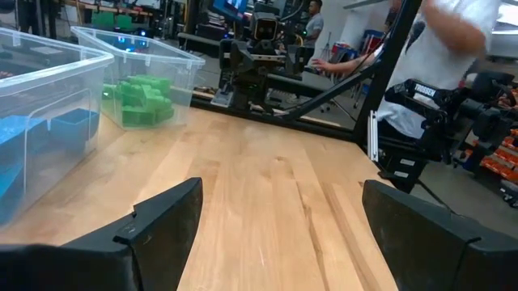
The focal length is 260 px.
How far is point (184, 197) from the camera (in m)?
0.089
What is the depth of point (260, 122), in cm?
75.9
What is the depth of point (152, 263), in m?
0.071
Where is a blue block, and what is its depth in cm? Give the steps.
Location: (74, 125)
Edge pixels: (68, 149), (78, 108)
Span in pixels = √((78 − 68)² + (149 − 108)²) = 42 px
Real span ≈ 5.6 cm
Depth = focal length × real span ÷ span in pixels = 260 × 5.6 ÷ 42 = 34.7 cm
